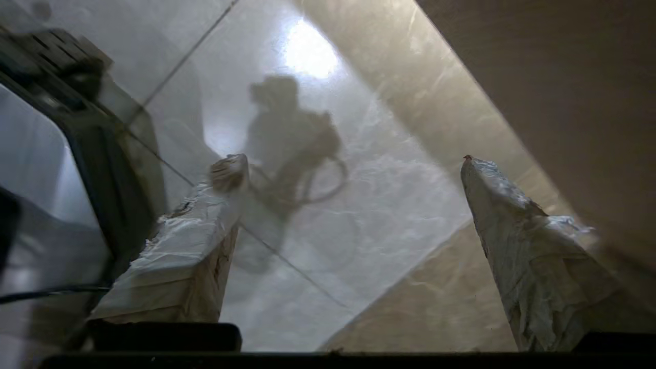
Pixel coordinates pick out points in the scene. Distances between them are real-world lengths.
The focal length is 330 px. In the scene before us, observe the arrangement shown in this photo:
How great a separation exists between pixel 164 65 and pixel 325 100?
254 millimetres

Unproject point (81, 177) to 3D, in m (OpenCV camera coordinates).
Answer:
(-0.245, -0.007, 0.322)

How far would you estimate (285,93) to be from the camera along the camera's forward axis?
1.754 feet

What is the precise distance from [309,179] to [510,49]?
38.8cm

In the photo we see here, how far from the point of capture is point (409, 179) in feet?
1.986

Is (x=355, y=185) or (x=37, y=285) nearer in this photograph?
(x=37, y=285)

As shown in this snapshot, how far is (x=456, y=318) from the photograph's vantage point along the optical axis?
20.43 inches

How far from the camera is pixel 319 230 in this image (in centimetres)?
62.4

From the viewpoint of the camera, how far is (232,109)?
1.758 ft

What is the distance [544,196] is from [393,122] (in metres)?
0.285

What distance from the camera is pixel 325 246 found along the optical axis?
2.088 ft

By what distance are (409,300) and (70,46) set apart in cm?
65.5

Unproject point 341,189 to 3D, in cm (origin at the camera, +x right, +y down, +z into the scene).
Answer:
(1.9, 0.8, 59.9)

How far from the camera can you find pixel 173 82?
1.690ft

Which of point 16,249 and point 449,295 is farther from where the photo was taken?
point 449,295

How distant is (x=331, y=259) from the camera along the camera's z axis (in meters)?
0.647

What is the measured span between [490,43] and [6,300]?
0.552m

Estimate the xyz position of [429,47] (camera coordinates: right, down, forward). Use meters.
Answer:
(0.159, -0.221, 0.527)

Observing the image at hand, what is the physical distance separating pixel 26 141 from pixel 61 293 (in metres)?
0.175

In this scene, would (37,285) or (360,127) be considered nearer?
(37,285)

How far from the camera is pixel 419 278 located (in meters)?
0.639
